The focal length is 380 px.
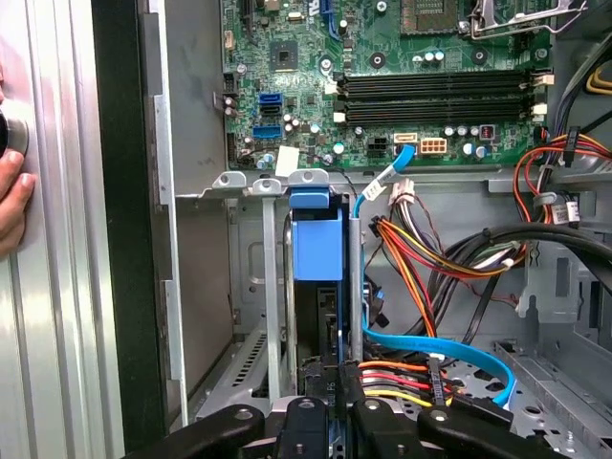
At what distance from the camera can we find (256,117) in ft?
0.995

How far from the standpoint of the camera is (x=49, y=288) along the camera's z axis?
354mm

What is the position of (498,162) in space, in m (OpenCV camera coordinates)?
(0.150, -0.056, 0.291)

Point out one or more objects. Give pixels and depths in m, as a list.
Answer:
- disk [318,252]: 0.166 m

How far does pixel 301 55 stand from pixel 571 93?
0.658ft

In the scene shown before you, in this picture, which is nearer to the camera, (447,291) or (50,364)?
(447,291)

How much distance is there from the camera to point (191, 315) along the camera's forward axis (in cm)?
23.5

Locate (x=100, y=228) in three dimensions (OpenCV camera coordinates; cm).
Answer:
(-18.8, -0.6, 34.4)

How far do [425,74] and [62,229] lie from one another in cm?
34.3

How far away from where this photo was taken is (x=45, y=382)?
1.193ft

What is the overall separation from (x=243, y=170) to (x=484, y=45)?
21.0cm

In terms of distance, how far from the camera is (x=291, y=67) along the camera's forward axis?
29.7 cm

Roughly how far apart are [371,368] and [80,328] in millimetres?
302

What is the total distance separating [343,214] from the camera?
17.1 centimetres

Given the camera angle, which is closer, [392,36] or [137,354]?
[137,354]

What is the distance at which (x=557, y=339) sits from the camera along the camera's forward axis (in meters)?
0.279

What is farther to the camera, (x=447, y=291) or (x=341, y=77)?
(x=341, y=77)

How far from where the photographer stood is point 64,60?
1.088 feet
